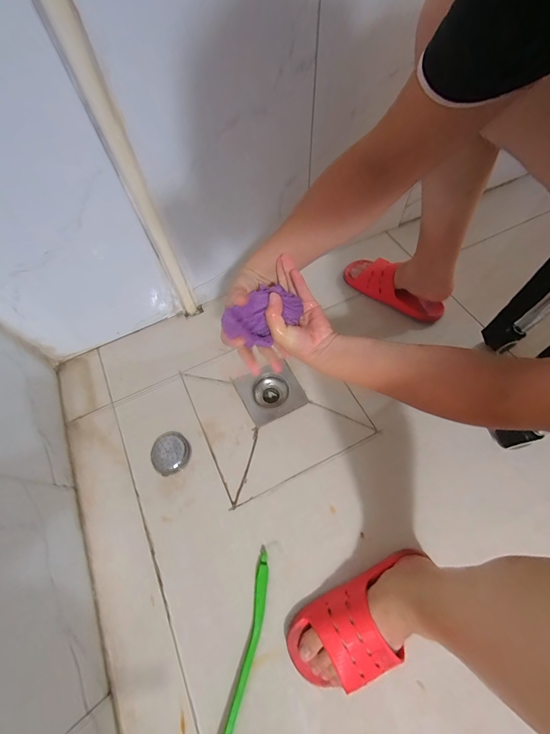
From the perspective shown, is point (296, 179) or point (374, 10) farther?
point (296, 179)

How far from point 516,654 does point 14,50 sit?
734mm

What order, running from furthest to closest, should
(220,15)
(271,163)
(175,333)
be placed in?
(175,333), (271,163), (220,15)

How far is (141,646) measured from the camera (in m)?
0.455

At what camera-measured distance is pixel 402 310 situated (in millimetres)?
719

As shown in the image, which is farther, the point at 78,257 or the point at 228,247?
the point at 228,247

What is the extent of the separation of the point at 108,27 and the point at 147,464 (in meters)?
0.633

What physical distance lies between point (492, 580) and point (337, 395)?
0.401m

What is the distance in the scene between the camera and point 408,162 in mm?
338

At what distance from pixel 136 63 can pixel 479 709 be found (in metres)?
0.966

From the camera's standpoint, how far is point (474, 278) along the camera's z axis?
46.00 inches

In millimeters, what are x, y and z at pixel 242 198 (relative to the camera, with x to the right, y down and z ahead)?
(-64, -329, 599)

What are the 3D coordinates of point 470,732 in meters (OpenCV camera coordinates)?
(0.258, 0.480, 0.402)

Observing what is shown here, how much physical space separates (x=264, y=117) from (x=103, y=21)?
235 millimetres

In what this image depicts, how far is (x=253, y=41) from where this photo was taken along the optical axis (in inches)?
16.36

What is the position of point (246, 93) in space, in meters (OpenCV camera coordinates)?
(-0.044, -0.414, 0.462)

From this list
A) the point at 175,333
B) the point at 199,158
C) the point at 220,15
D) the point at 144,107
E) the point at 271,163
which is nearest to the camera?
the point at 220,15

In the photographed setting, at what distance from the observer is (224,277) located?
0.733 metres

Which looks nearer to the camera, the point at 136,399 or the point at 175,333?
the point at 136,399

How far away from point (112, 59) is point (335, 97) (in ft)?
1.124

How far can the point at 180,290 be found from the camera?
0.711m

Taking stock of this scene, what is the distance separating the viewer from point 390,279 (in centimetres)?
70.9

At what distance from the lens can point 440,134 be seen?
1.028ft
